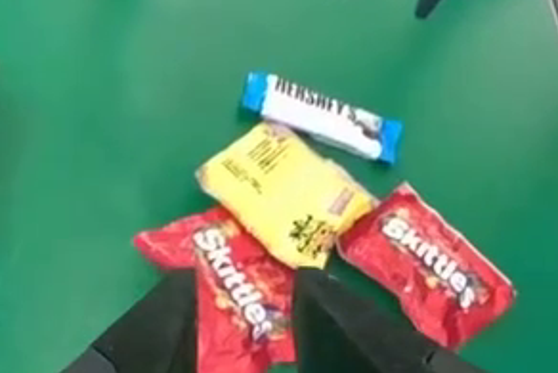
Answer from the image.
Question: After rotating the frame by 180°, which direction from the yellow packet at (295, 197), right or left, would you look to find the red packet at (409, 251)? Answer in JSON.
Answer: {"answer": "left"}

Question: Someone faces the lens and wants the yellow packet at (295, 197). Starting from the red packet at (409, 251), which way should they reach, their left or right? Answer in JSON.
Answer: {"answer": "right"}

